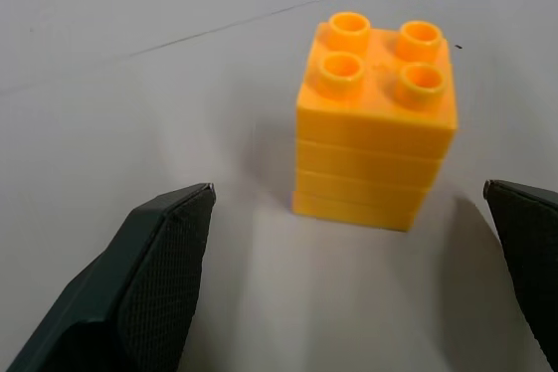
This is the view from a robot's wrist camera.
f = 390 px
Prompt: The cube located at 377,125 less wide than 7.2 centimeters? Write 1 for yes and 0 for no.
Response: 1

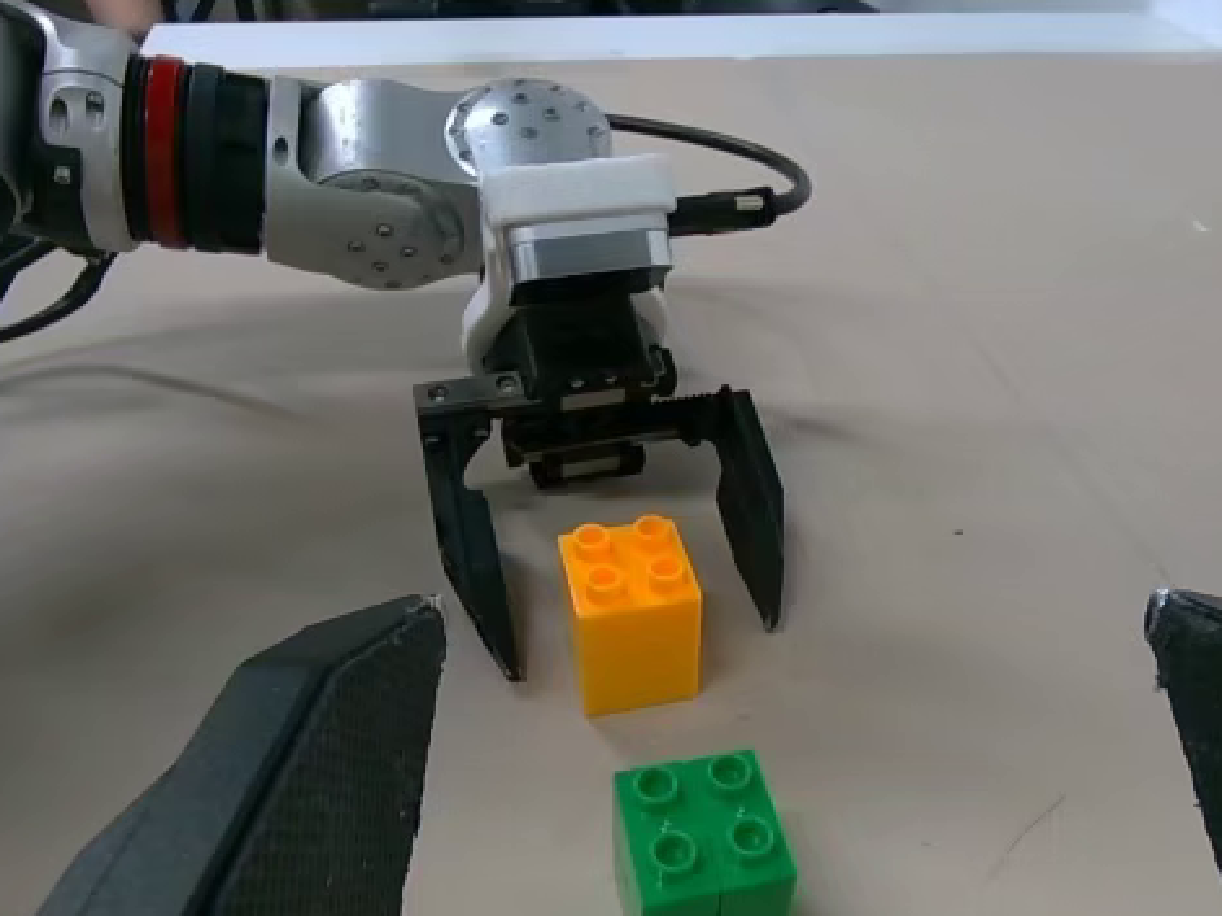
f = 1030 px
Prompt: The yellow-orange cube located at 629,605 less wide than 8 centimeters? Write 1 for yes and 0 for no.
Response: 1

